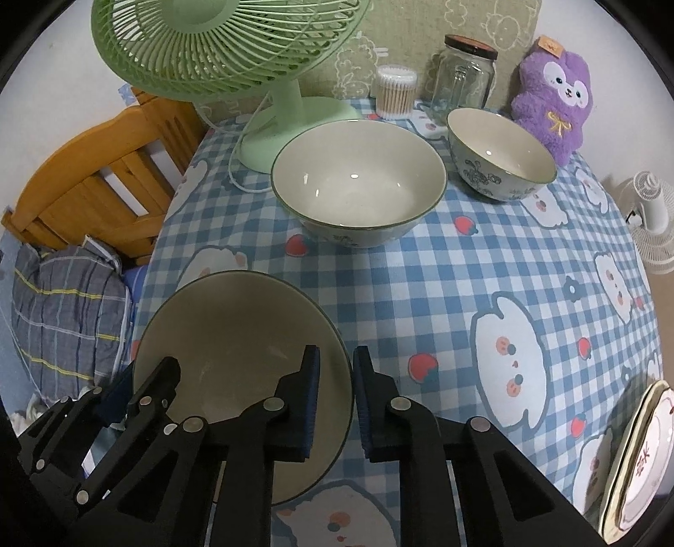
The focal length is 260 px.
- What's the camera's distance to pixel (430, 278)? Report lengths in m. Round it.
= 0.21
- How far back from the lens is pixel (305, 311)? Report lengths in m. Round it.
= 0.13
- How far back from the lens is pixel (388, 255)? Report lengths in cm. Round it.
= 22
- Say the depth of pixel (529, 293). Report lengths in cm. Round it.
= 19
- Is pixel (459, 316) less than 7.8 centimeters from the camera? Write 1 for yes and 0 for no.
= 0
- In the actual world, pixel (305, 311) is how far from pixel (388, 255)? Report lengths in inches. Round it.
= 4
